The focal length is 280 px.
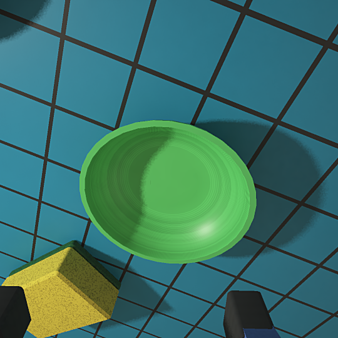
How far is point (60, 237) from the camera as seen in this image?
0.21 m

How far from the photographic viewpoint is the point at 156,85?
14.2cm

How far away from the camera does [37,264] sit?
0.705 feet

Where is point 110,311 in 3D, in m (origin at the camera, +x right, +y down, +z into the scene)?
(-0.043, 0.105, 0.207)

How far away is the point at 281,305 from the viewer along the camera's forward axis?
8.51 inches

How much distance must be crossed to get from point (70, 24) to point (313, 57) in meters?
0.11

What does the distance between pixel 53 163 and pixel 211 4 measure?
0.12m

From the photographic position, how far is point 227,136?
151 millimetres

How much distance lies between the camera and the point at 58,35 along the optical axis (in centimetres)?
13.5

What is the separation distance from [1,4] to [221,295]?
23.1cm

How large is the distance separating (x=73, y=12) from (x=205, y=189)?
11.3 cm

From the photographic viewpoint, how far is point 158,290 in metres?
0.23

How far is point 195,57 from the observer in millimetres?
133

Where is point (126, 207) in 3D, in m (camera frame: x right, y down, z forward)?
(-0.027, 0.025, 0.177)

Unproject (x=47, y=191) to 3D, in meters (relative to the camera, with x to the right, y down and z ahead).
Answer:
(-0.084, 0.015, 0.189)

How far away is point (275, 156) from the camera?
15.4 centimetres
